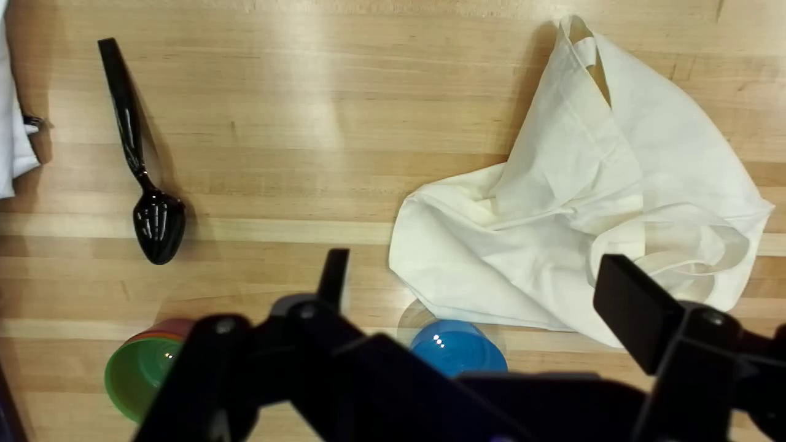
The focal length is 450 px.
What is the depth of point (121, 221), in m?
0.496
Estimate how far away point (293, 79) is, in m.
0.448
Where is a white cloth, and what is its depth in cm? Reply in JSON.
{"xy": [621, 180], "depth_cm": 40.4}
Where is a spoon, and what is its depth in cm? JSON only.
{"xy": [159, 210], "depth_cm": 46.0}
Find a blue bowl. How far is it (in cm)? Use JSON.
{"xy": [449, 344], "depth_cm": 51.5}
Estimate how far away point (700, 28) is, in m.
0.431
